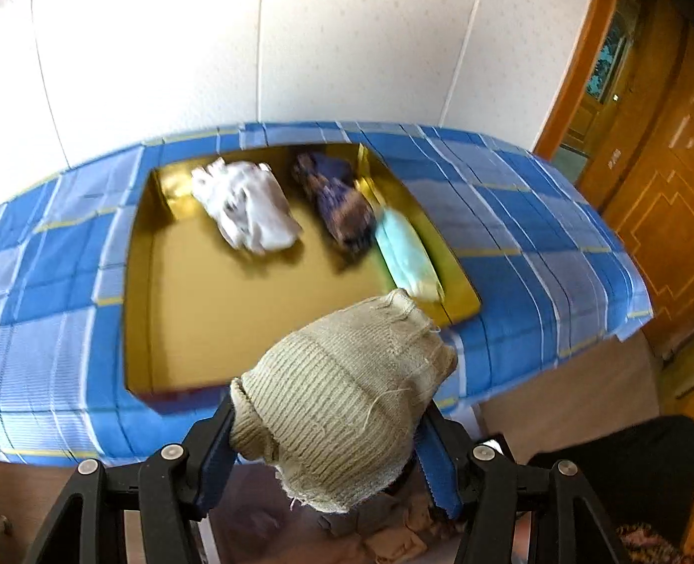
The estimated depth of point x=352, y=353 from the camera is ninety-four millimetres.
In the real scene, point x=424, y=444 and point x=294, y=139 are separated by four hundred seventy-three millimetres, point to point.
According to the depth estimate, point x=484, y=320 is two hundred ninety-two millimetres from the camera.
